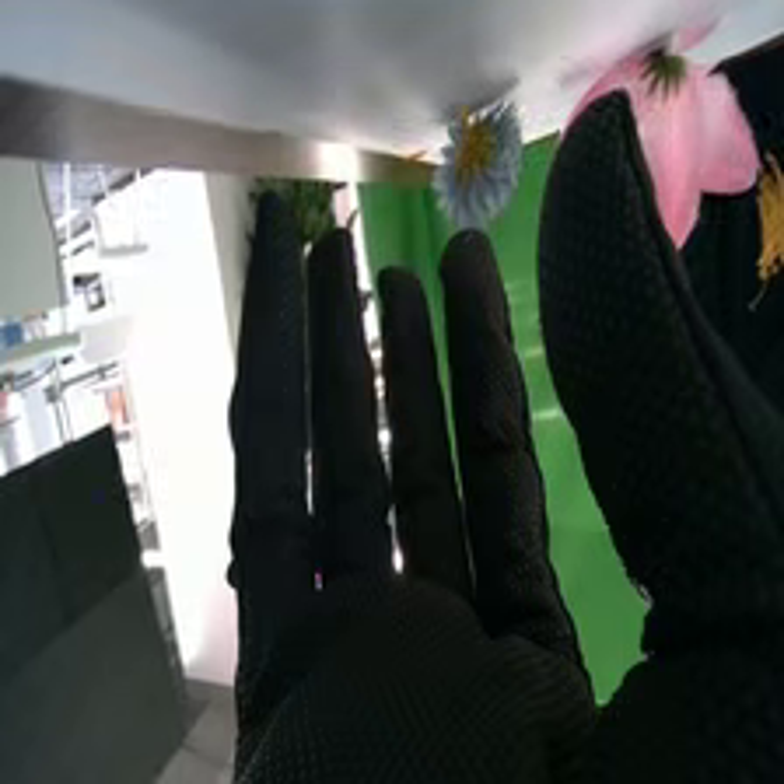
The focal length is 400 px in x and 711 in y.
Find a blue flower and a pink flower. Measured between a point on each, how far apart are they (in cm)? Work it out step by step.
Blue flower: at (477, 176), depth ~ 14.9 cm
Pink flower: at (694, 134), depth ~ 15.6 cm
Difference across the image ~ 8.9 cm
Depth difference = 15.6 - 14.9 = 0.7 cm
Distance = sqrt(difference across the image**2 + depth difference**2) = sqrt(8.9**2 + 0.7**2) = 8.9 cm
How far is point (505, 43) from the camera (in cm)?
11.1
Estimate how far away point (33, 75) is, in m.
0.07
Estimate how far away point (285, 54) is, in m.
0.08
